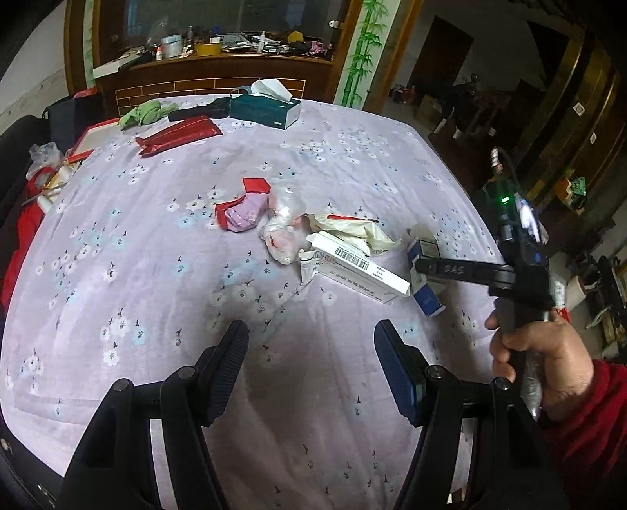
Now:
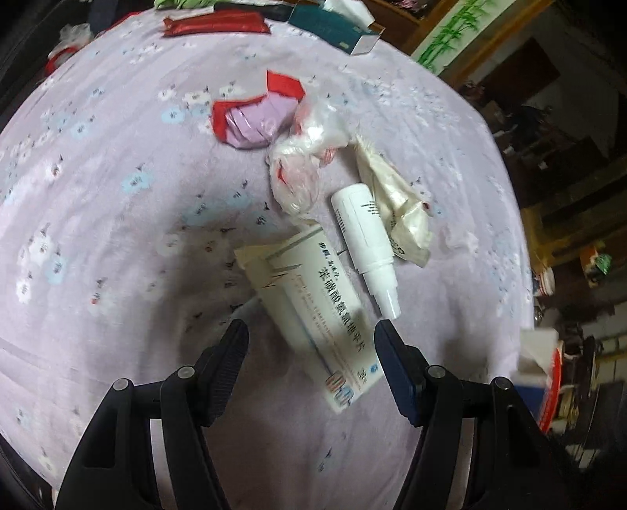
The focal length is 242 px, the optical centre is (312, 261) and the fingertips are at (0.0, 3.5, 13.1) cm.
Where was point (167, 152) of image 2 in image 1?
[192, 246]
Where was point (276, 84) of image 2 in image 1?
[250, 186]
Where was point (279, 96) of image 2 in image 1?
[253, 194]
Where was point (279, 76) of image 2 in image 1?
[250, 180]
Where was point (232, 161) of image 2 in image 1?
[235, 241]
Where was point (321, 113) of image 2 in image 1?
[284, 198]
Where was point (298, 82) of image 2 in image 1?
[263, 180]
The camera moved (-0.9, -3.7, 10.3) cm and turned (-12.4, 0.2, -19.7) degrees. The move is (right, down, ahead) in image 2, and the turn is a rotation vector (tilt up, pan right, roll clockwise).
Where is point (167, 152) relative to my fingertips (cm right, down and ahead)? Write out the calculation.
Same point in image 1: (192, 246)
Lens distortion: too large to triangulate
Depth ≈ 15.0 cm
Right of the camera ≈ -11.3 cm
Down from the camera ≈ -8.5 cm
Offset = (right, down, depth) - fingertips = (-11.3, -8.5, 15.0) - (0.0, 3.5, 13.1) = (-11.3, -12.0, 1.9) cm
Between the fingers? no
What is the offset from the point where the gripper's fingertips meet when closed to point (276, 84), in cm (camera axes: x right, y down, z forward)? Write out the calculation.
Same point in image 1: (250, 186)
Lens distortion: too large to triangulate
Depth ≈ 14.3 cm
Right of the camera ≈ -2.6 cm
Down from the camera ≈ -13.2 cm
Offset = (right, down, depth) - fingertips = (-2.6, -13.2, 14.3) - (0.0, 3.5, 13.1) = (-2.6, -16.7, 1.2) cm
Between the fingers? no
